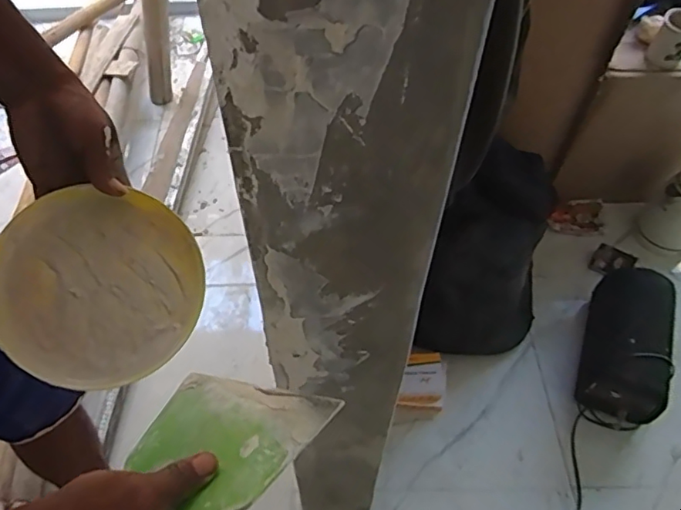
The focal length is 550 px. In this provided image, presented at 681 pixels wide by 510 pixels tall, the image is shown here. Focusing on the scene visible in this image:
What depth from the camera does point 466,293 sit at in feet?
3.744

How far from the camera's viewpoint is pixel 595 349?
1208mm

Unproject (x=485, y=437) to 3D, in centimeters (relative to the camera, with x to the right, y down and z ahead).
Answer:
(29.8, 37.7, 115.2)

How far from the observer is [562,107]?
3.818 ft

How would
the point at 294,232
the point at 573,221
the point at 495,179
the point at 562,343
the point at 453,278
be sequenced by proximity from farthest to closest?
the point at 573,221 > the point at 562,343 > the point at 453,278 > the point at 495,179 > the point at 294,232

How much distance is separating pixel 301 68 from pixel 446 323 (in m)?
0.992

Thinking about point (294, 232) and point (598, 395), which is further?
point (598, 395)

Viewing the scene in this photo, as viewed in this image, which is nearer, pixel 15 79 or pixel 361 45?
pixel 361 45

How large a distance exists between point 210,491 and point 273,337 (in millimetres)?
126

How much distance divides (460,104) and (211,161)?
4.790 feet

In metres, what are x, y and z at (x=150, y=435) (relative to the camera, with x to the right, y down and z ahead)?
(-0.156, 0.148, 0.437)

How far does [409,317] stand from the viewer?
44.2cm

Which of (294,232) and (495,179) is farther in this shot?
(495,179)

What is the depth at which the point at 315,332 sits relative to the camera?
441mm

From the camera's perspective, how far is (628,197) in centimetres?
150.4

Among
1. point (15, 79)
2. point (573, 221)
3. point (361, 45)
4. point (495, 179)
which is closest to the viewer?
point (361, 45)

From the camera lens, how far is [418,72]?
254 mm

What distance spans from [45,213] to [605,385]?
3.665ft

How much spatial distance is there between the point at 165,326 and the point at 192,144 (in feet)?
4.028

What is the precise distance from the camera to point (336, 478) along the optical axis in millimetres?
786

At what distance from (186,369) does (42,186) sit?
0.801 metres

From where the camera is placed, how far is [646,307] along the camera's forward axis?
45.90 inches

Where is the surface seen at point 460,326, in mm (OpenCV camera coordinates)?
(256, 153, 1191)
